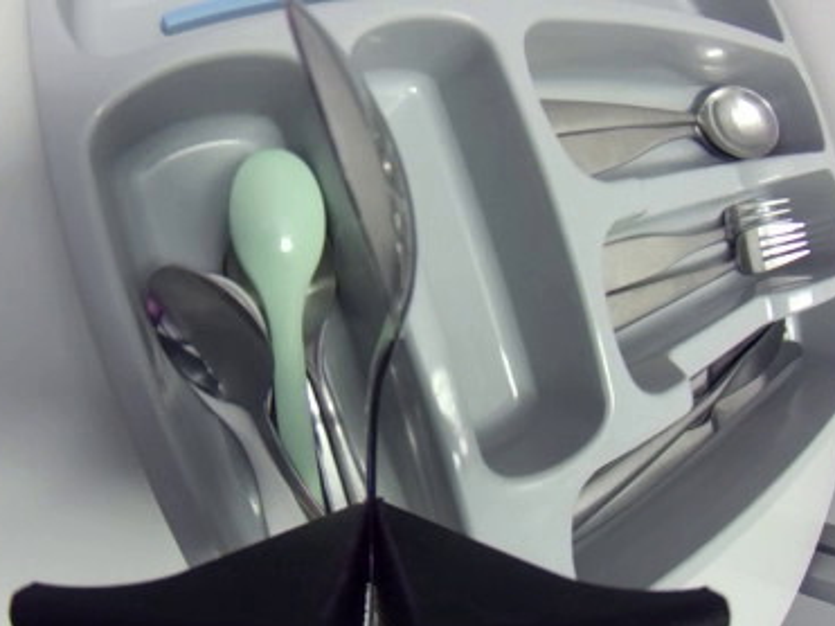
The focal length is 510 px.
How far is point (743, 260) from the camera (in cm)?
21.9
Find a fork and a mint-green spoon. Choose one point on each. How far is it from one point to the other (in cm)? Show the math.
Fork: pixel (766, 237), depth ≈ 21.4 cm
Mint-green spoon: pixel (275, 199), depth ≈ 12.0 cm
Gap across the image ≈ 24.1 cm
Depth gap = 21.4 - 12.0 = 9.4 cm
Distance = √(gap across the image² + depth gap²) = √(24.1² + 9.4²) = 25.9 cm
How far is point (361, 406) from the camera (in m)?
0.143
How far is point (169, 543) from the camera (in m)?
0.137
